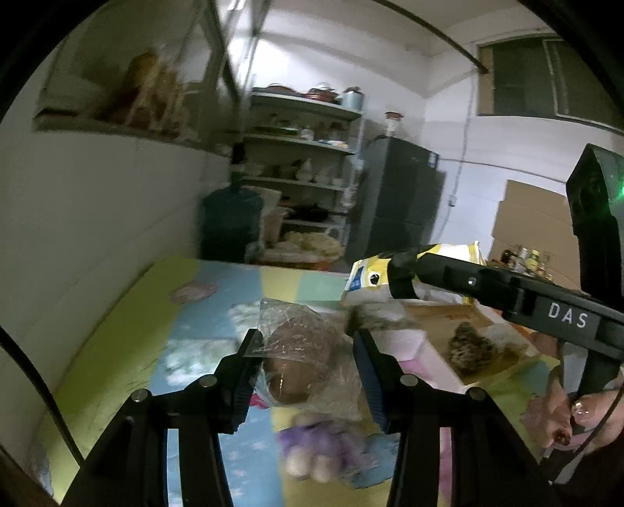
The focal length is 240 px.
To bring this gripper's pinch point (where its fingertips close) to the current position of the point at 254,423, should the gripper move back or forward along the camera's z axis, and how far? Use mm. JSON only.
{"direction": "forward", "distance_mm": 51}

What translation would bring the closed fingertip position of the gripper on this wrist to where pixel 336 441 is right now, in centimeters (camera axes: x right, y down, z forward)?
(2.1, 9.6, 2.0)

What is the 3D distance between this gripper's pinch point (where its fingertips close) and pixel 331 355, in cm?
2.7

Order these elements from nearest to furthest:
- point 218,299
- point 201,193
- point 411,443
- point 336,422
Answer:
point 411,443
point 336,422
point 218,299
point 201,193

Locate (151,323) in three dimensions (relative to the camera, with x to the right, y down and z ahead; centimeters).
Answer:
(-21.7, 7.0, 27.1)

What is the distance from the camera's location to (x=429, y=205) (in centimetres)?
201.6

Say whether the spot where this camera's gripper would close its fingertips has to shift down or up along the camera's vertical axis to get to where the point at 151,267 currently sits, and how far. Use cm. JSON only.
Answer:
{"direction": "up", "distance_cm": 4.4}

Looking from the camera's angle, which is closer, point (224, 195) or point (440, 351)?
point (440, 351)

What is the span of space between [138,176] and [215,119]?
1.191 metres

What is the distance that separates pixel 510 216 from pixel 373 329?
1777 millimetres

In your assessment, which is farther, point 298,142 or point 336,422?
point 298,142

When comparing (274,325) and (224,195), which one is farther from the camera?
(224,195)

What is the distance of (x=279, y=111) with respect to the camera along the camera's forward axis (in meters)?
1.867

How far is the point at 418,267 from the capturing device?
14.0 centimetres

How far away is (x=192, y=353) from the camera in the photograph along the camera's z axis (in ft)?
0.678

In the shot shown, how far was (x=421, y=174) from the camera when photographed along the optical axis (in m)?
1.830

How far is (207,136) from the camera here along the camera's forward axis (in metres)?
1.094

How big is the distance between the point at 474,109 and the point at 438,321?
7.502 ft

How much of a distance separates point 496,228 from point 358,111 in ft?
4.865

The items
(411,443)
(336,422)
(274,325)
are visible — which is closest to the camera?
(411,443)

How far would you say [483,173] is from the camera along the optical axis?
58.37 inches

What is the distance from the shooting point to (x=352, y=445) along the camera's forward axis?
15.2 centimetres

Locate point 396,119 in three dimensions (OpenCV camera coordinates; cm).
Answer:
(85.5, -150.0, 189.5)

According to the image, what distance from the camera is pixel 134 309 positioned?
0.933 feet

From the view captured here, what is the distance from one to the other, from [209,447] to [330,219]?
2230 mm

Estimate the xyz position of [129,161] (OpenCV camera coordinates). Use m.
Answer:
(-0.304, -0.186, 0.286)

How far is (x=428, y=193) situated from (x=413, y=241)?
0.502m
